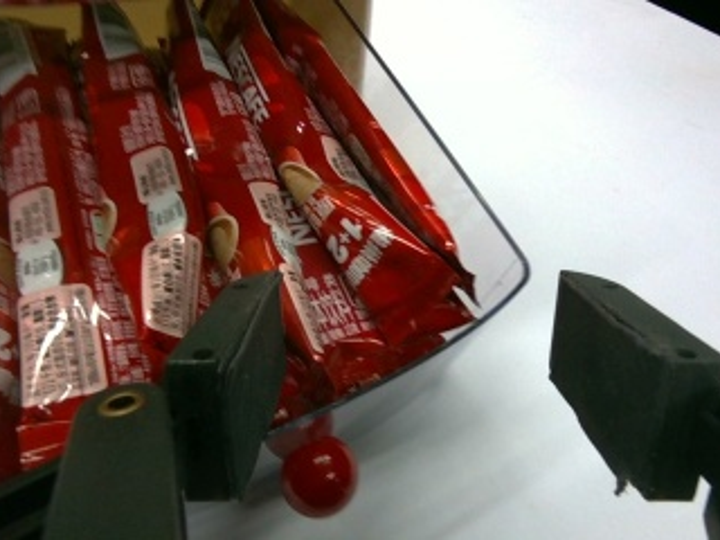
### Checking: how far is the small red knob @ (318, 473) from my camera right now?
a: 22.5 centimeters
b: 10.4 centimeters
b: 10.4 centimeters

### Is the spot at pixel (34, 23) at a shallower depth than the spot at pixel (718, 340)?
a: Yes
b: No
a: Yes

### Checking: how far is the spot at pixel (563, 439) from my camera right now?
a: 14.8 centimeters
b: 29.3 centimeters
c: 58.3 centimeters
a: 14.8 centimeters

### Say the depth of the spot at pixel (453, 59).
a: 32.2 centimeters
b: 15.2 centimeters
a: 32.2 centimeters

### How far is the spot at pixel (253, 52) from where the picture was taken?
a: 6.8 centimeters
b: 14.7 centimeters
b: 14.7 centimeters

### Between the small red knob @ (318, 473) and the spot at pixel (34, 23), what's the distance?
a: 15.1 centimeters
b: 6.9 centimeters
a: 15.1 centimeters

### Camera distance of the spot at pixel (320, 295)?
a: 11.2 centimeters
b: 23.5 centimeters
a: 11.2 centimeters

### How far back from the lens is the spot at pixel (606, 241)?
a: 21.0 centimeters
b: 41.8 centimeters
a: 21.0 centimeters

